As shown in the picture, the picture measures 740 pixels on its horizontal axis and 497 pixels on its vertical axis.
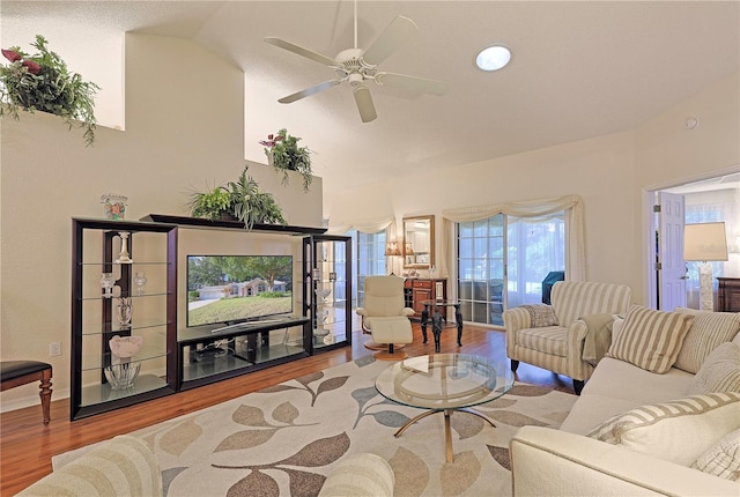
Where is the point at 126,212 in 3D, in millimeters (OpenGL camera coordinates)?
(-2396, 359, -3525)

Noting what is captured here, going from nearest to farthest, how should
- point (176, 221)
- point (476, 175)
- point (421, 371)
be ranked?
point (421, 371), point (176, 221), point (476, 175)

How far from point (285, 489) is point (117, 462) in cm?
101

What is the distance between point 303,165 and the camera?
194 inches

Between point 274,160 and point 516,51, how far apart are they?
3056 millimetres

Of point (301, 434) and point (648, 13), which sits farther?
point (648, 13)

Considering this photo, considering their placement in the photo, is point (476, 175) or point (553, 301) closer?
point (553, 301)

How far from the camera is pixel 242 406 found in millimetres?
2863

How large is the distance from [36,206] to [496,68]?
179 inches

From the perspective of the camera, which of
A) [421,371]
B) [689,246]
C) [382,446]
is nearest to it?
[382,446]

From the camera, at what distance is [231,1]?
347 centimetres

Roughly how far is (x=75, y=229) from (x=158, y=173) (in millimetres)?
1179

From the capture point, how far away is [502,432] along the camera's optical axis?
237 cm

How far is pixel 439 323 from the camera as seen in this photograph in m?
4.54

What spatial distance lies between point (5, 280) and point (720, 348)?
15.7 feet

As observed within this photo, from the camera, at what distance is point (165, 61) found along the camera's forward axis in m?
3.89

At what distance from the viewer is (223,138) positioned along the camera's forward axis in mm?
4348

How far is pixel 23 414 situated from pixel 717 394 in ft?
13.8

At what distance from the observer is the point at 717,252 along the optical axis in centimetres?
404

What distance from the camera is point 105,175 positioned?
11.1ft

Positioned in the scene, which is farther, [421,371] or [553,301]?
[553,301]

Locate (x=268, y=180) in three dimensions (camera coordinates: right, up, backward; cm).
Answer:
(-131, 88, -464)

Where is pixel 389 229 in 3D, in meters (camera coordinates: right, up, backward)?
(0.39, 0.39, -7.37)
